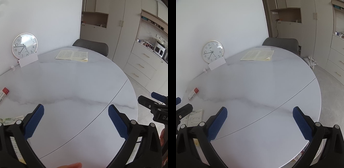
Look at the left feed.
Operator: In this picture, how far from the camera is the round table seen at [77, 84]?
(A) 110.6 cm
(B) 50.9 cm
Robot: (B)
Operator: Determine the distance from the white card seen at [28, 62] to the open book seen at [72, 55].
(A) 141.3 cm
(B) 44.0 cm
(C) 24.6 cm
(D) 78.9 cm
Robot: (B)
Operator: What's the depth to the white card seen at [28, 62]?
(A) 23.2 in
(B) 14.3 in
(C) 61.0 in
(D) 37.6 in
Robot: (A)
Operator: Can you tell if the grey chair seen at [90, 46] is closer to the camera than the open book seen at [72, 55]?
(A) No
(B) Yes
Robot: (A)
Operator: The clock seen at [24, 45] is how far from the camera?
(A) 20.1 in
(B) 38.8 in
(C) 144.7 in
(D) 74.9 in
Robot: (A)
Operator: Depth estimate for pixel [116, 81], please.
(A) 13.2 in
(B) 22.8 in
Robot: (B)
